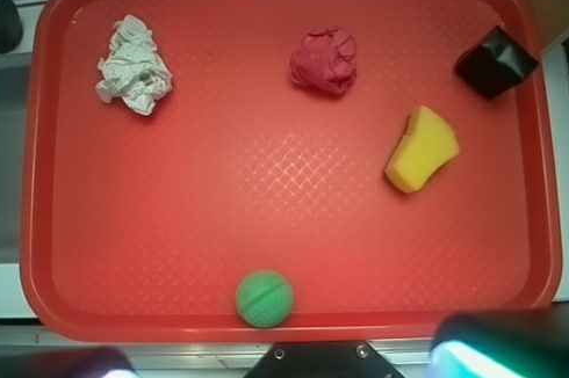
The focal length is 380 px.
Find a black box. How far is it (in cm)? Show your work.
Pixel: (495, 64)
Endpoints: (472, 89), (517, 44)
Size in pixels = √((517 - 472)² + (89 - 44)²) = 64 px
Real size ≈ 4.6 cm
Depth = focal length · real size / size in pixels = 380 · 4.6 / 64 = 27.3 cm
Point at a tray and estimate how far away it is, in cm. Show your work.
Pixel: (49, 184)
Endpoints: (25, 153), (551, 148)
Size in pixels = √((551 - 25)² + (153 - 148)²) = 526 px
Real size ≈ 40.7 cm
Depth = focal length · real size / size in pixels = 380 · 40.7 / 526 = 29.4 cm
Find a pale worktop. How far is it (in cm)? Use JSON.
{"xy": [193, 373], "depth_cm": 28.2}
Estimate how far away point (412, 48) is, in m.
0.306
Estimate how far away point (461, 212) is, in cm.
29.6
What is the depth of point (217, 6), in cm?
30.6
